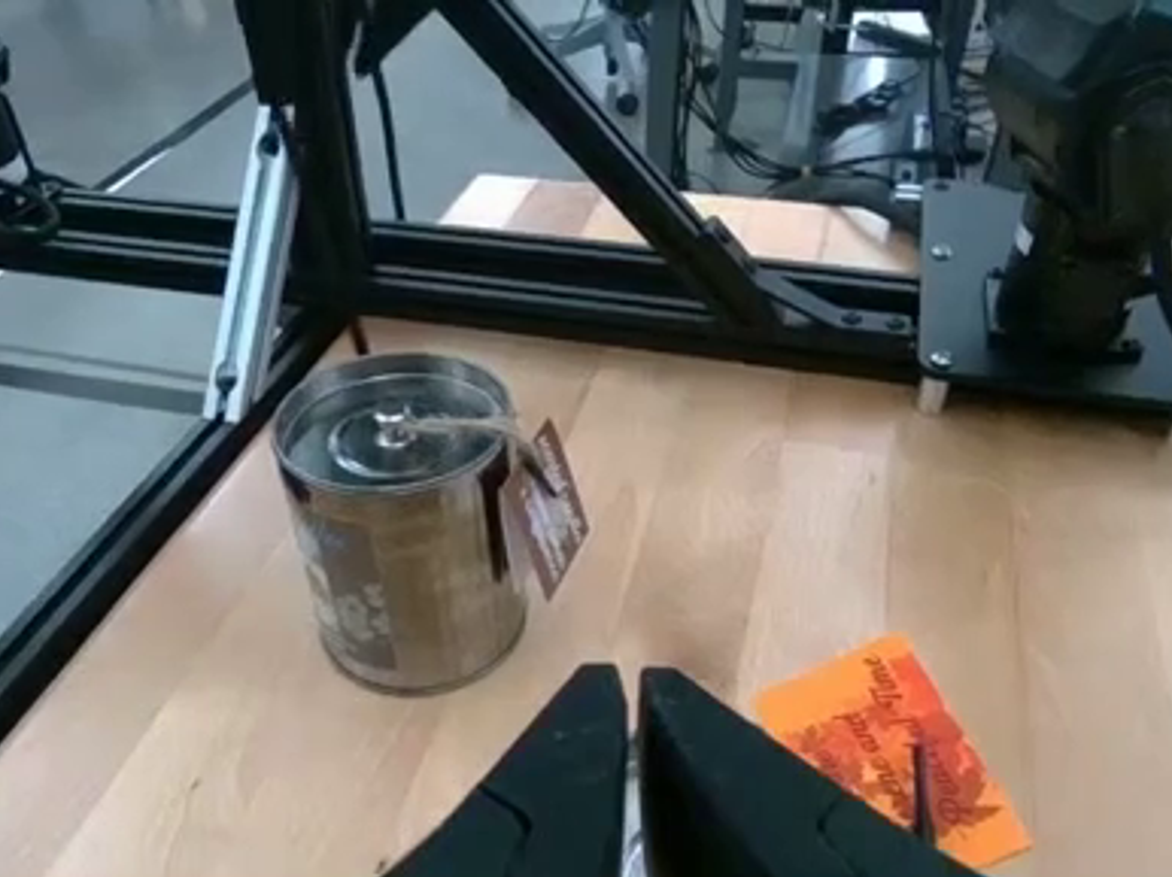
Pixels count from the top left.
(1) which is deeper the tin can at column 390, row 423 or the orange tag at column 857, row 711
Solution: It's the tin can.
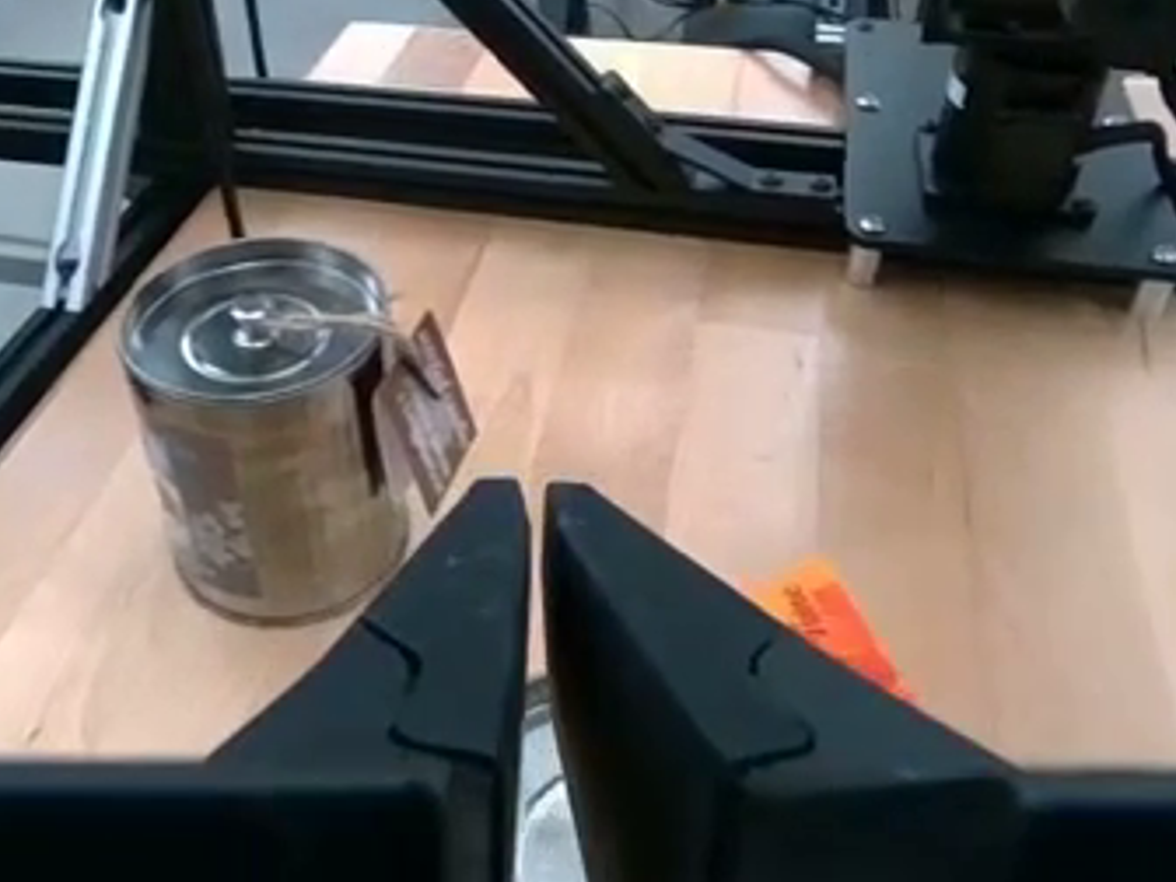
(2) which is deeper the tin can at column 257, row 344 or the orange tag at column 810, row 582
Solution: It's the tin can.
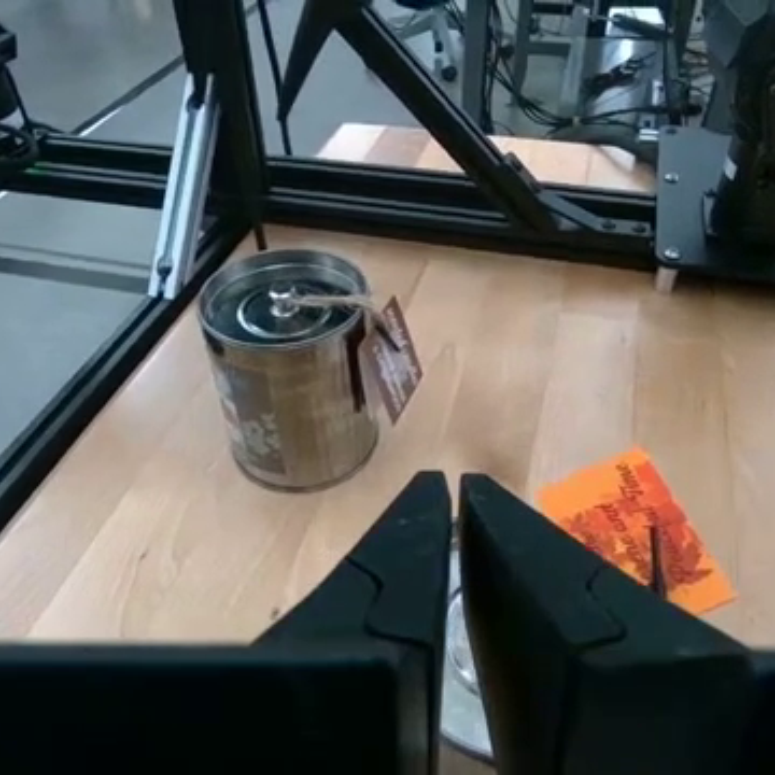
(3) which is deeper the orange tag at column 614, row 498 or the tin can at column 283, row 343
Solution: It's the tin can.
